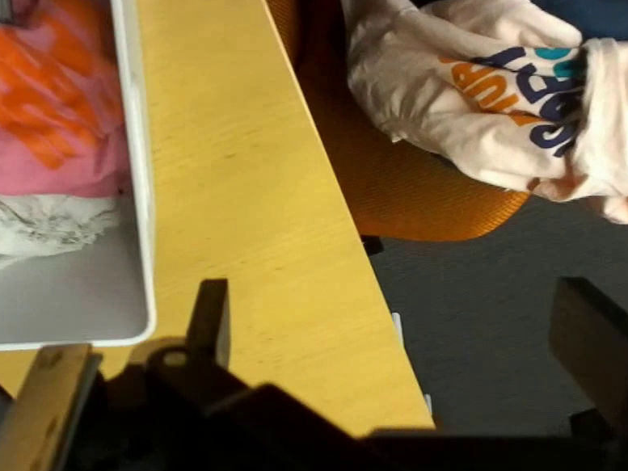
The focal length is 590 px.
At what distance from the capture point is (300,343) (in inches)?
28.16

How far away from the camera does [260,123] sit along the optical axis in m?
0.550

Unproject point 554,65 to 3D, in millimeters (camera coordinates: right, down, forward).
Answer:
(187, -132, 470)

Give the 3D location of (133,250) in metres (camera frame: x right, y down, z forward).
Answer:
(-0.171, 0.014, 0.556)

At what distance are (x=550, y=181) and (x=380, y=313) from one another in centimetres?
26.1

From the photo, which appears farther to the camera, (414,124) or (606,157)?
(414,124)

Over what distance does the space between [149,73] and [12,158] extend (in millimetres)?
139

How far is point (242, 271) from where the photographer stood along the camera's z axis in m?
0.645

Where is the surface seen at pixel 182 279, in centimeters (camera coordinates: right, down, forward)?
(-14.4, 4.9, 64.1)

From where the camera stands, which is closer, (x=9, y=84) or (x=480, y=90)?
(x=9, y=84)

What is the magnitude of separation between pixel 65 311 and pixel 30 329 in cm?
3.1

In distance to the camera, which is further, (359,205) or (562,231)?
(562,231)

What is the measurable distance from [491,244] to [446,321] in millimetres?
292

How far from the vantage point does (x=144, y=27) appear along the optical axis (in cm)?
49.0

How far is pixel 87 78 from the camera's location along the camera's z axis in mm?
433

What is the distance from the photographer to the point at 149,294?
43.6 cm

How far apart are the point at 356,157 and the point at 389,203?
0.068 m

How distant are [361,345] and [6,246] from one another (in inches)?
16.26

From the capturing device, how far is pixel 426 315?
1.806 metres

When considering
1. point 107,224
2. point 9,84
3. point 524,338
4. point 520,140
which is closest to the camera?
point 9,84

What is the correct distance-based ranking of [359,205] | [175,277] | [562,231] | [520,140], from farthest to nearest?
[562,231], [359,205], [175,277], [520,140]

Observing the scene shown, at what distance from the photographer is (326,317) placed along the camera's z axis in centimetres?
69.7

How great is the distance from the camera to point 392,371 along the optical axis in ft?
2.493
